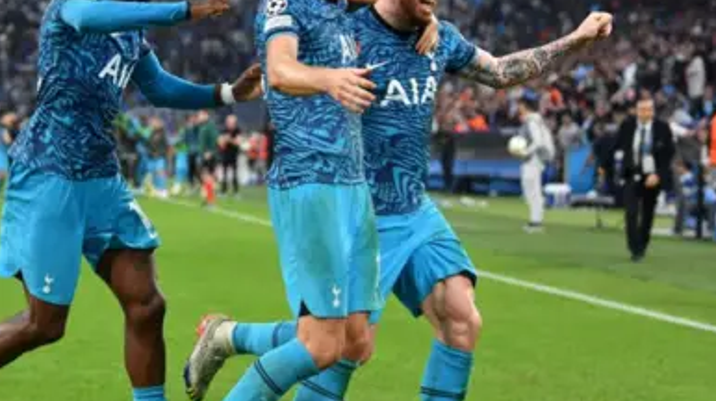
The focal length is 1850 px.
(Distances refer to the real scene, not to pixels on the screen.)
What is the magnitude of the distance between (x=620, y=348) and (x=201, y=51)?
51330 mm

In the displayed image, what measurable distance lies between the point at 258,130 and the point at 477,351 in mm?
45534

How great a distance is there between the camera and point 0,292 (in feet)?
60.2

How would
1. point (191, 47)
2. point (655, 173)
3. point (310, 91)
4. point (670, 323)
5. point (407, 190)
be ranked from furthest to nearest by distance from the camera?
point (191, 47), point (655, 173), point (670, 323), point (407, 190), point (310, 91)

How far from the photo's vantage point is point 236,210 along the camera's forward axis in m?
38.0

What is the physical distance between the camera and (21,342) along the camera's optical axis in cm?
807

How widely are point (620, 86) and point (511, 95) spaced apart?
5257 mm

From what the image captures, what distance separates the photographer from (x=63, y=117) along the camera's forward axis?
7.89 metres

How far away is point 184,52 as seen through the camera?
63843 millimetres

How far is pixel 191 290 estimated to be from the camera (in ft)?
61.1

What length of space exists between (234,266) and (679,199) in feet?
33.1

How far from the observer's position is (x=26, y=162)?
26.1ft

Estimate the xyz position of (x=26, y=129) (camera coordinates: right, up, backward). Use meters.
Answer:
(-1.43, 0.31, -8.01)

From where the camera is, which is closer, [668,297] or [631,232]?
[668,297]

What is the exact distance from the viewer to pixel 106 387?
36.9 feet

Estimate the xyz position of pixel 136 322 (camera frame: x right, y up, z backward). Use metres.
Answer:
(-0.95, -0.52, -7.98)

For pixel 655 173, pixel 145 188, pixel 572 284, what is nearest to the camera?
pixel 572 284

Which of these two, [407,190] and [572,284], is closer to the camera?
[407,190]

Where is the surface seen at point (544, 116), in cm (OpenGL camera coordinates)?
(488, 221, -4852)

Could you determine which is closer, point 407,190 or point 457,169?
point 407,190

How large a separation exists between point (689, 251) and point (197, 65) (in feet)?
130

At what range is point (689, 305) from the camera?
17.1m

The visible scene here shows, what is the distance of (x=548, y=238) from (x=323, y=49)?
72.0ft
